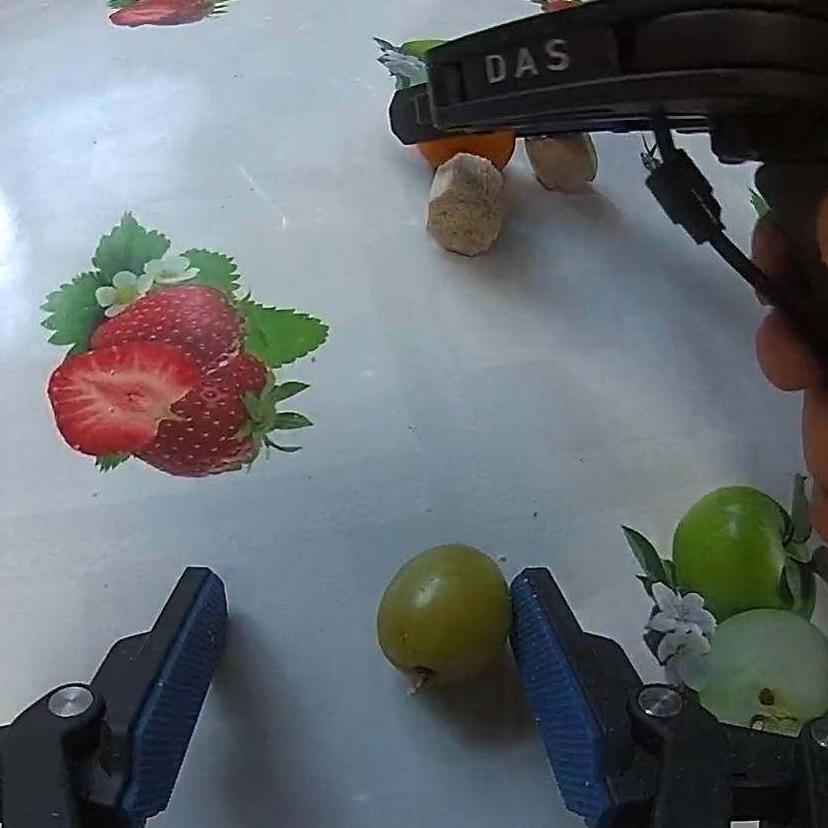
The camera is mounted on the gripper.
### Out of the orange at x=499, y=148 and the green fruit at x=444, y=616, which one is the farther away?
The orange.

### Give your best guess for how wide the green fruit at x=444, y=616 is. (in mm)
Close to 25 mm.

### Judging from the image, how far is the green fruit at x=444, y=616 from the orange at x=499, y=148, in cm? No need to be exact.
Close to 16 cm.

